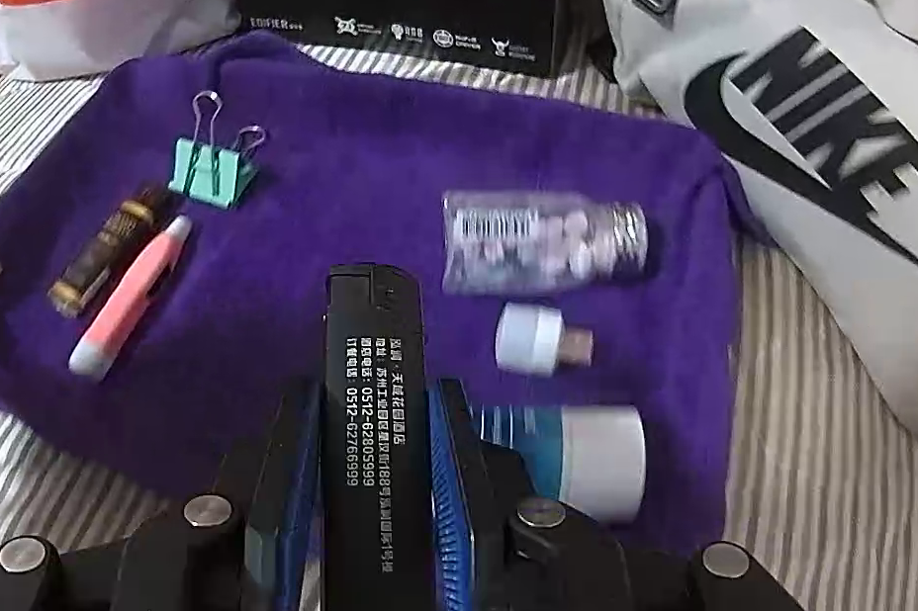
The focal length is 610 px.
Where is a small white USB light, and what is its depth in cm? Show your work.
Position in the image: (535, 340)
Opposite edges: (540, 376), (548, 308)
Apparent size = √((548 - 540)² + (376 - 308)²) = 68 px
Physical size ≈ 2.4 cm
Depth = focal length · physical size / apparent size = 610 · 2.4 / 68 = 21.5 cm
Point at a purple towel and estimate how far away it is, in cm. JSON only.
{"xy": [461, 142], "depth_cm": 28.4}
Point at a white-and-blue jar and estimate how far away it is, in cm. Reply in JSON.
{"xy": [595, 449], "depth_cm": 16.3}
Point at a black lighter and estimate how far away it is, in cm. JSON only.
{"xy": [369, 439], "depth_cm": 11.0}
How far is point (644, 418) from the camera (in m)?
0.198
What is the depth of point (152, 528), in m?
0.072
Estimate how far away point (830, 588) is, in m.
0.146
